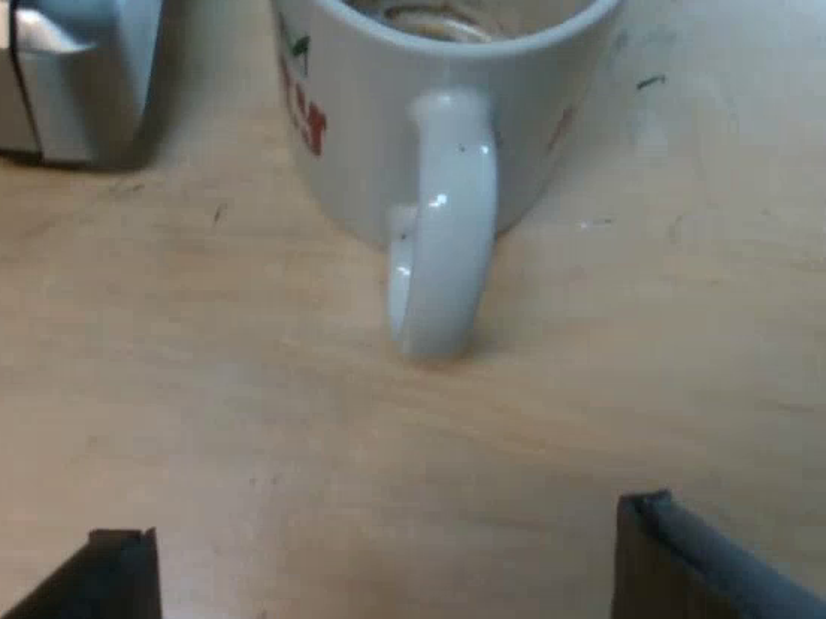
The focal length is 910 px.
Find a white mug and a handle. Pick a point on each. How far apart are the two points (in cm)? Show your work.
White mug: at (426, 141), depth ≈ 19.1 cm
Handle: at (442, 238), depth ≈ 19.0 cm
Offset across the image ≈ 2.1 cm
Depth offset = 19.1 − 19.0 = 0.1 cm
Distance = √(offset across the image² + depth offset²) = √(2.1² + 0.1²) = 2.1 cm
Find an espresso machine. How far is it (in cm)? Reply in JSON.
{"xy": [44, 78], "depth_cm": 23.3}
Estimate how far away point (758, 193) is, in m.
0.286
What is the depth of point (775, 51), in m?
0.302
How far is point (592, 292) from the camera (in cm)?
27.4
